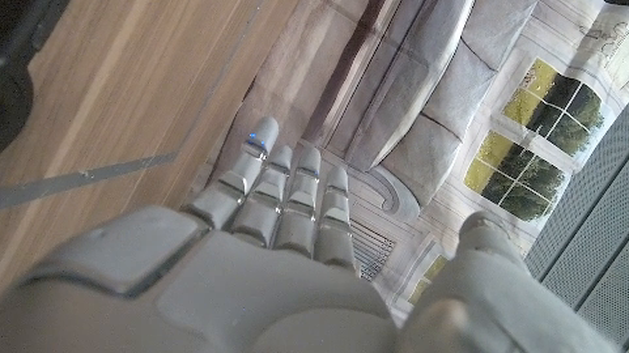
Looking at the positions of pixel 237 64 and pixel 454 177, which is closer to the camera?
pixel 237 64

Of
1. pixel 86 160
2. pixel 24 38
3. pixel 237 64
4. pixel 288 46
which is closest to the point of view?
pixel 24 38

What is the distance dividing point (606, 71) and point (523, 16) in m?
0.24

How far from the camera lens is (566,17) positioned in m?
0.74

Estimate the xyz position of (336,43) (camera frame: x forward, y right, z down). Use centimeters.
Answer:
(72.1, 5.5, -30.2)

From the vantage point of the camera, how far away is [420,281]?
2.753 ft

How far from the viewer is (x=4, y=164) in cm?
17.9

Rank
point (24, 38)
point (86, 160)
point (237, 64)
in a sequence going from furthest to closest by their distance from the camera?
point (237, 64) > point (86, 160) > point (24, 38)

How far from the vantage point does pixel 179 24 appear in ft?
0.91

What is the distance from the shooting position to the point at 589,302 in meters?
1.21

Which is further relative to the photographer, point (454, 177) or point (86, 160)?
point (454, 177)

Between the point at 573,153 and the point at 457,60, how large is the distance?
39.3 cm

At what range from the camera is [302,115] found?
741 mm

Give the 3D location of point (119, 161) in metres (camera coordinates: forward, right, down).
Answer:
(0.314, -0.211, -0.015)

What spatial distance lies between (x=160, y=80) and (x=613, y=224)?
178.9cm

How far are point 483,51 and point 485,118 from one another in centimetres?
15.6

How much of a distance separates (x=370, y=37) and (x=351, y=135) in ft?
0.73

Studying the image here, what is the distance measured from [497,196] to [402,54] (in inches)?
17.65

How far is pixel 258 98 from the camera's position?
73.3 cm

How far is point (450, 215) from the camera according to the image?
786 mm

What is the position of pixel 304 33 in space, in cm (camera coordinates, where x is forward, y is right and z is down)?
(71.5, -2.5, -32.3)

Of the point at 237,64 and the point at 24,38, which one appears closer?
the point at 24,38

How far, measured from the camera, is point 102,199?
0.33 meters
